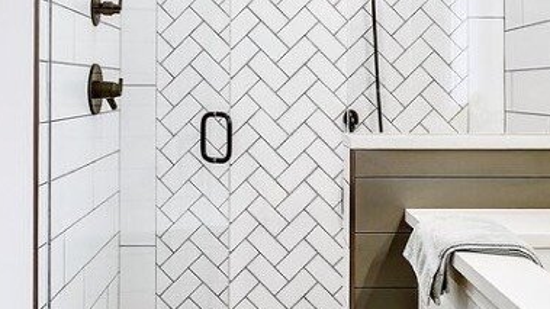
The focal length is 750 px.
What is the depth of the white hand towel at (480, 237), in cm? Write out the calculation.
Opposite edges: (420, 294), (533, 249)
True span ≈ 23.5 cm
Span in pixels = √((533 - 420)² + (294 - 249)²) = 122 px
Distance from the camera = focal length × true span / span in pixels = 750 × 23.5 / 122 = 144.5 cm
